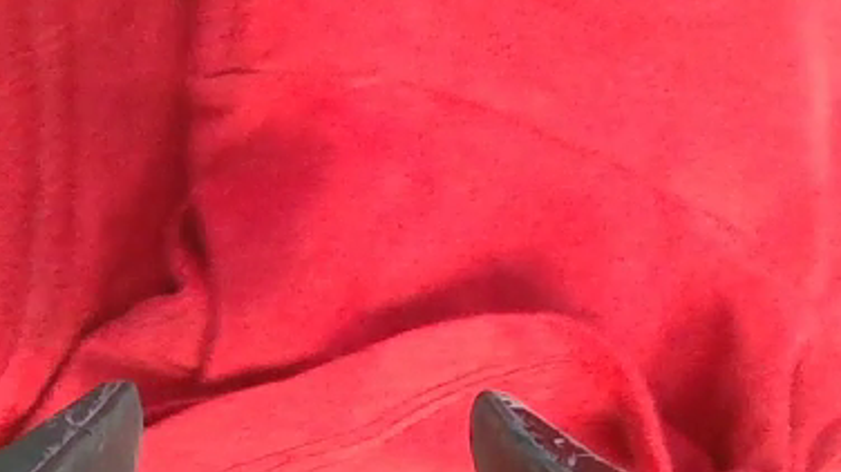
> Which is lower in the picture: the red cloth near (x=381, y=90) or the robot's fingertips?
The robot's fingertips
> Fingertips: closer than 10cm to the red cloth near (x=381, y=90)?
Yes
